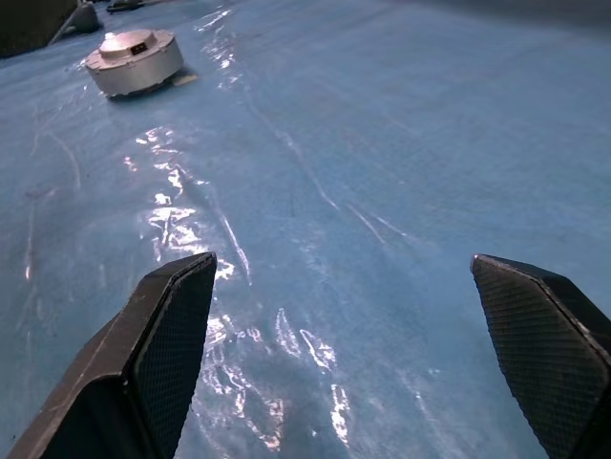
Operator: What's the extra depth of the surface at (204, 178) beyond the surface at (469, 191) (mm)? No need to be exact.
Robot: 57 mm
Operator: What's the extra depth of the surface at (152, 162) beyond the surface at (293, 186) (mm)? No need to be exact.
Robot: 55 mm
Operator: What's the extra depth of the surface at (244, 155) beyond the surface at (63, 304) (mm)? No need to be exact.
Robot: 66 mm
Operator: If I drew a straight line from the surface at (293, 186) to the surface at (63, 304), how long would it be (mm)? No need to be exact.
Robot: 135 mm
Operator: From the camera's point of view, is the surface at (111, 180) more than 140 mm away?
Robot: yes
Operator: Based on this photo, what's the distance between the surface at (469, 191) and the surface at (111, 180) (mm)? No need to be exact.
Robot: 235 mm
